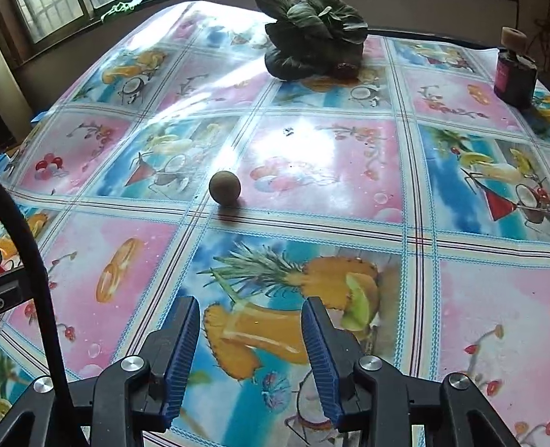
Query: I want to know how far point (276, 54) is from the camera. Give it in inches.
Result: 13.7 inches.
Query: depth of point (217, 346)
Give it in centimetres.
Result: Looks like 15.0 centimetres.
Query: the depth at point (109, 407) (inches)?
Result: It's 2.2 inches away.
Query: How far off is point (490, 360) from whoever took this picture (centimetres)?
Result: Point (490, 360) sits about 11.8 centimetres away.
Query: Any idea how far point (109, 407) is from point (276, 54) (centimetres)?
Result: I get 39.5 centimetres.
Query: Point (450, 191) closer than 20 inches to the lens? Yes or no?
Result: Yes
